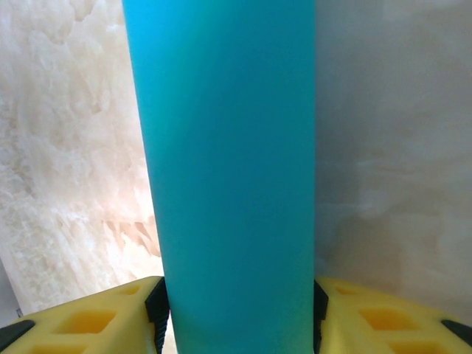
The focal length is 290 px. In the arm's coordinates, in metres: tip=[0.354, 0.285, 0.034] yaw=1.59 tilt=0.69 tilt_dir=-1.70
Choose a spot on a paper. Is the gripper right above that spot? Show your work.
Paper: at (236, 169)
Where the gripper would land: (238, 289)
Offset right in the picture ≈ 0.007 m
Offset up in the picture ≈ 0.044 m
Picture right, in the arm's axes = (cos(yaw), sin(yaw)) = (cos(1.59), sin(1.59)) = (-0.019, 1.000)
Picture up, in the arm's axes = (-sin(yaw), cos(yaw)) = (-1.000, -0.019)
Move = offset right × picture right + offset up × picture up = 0.007 × (-0.019, 1.000) + 0.044 × (-1.000, -0.019) = (-0.044, 0.006) m
New position = tip + move = (0.354, 0.285) + (-0.044, 0.006) = (0.310, 0.291) m
Distance to move = √((-0.044)² + 0.006²) = 0.044 m
Lined up (within 0.02 m)? 0.044 ≥ 0.02, so no
